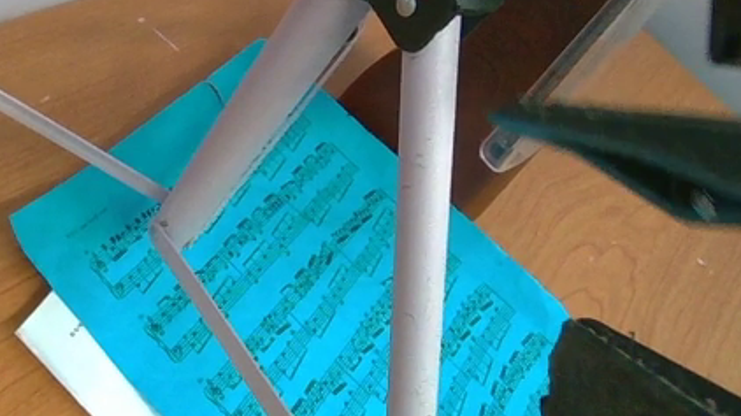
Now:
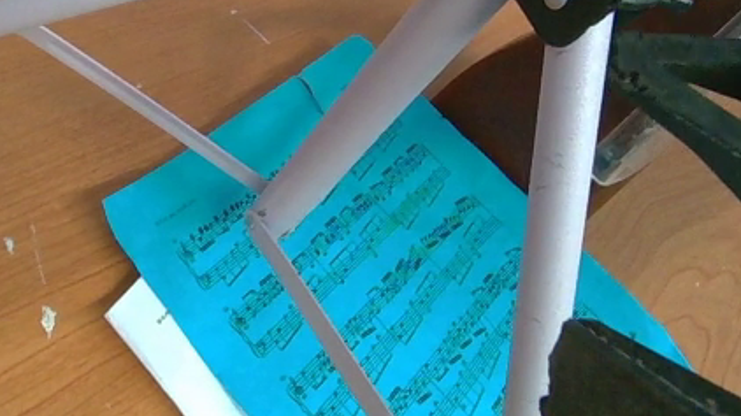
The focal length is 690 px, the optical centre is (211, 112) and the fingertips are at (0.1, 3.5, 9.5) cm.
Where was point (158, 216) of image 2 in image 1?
[69, 228]
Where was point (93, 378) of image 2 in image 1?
[7, 396]
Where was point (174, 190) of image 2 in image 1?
[84, 201]
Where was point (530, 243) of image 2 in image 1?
[401, 239]
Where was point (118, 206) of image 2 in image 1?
[26, 221]
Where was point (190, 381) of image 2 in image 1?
[106, 392]
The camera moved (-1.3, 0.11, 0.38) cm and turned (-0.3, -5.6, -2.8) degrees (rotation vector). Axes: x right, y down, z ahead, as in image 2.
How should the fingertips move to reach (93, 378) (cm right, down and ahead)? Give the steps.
Match in image 1: (7, 396)
Lens distortion: small, but the point shifts too little to triangulate reliably
Depth by eye: about 28.7 cm
Right of the camera = (x - centre x) * depth / focal length = (93 - 211) * 28.7 / 690 = -4.9 cm
Down from the camera = (y - centre y) * depth / focal length = (378 - 112) * 28.7 / 690 = 11.1 cm
From the fingertips = (right, down, depth) - fingertips = (-4.9, 11.1, 28.7) - (0.1, 3.5, 9.5) = (-5.0, 7.6, 19.2) cm
Between the fingers? no
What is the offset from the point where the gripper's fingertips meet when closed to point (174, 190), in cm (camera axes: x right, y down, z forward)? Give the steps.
Match in image 1: (84, 201)
Lens distortion: small
Without the rotation = (84, 201) rotated by (0.3, 5.6, 2.8) degrees = (149, 192)
Disparity in x = 149 - 174 = -25 px
Pixels from centre = 149 - 211 = -62 px
Depth = (focal length * move right - pixels from centre * move ahead) / disparity = (690 * (-1.3) - (-62) * 0.38) / (-25) = (-897 - (-23.56)) / (-25) = -873.44 / (-25) = 34.9 cm
Right of the camera = (x - centre x) * depth / focal length = (174 - 211) * 34.9 / 690 = -1.9 cm
Down from the camera = (y - centre y) * depth / focal length = (190 - 112) * 34.9 / 690 = 3.9 cm
From the fingertips = (right, down, depth) - fingertips = (-1.9, 3.9, 34.9) - (0.1, 3.5, 9.5) = (-2.0, 0.4, 25.4) cm
Between the fingers? no
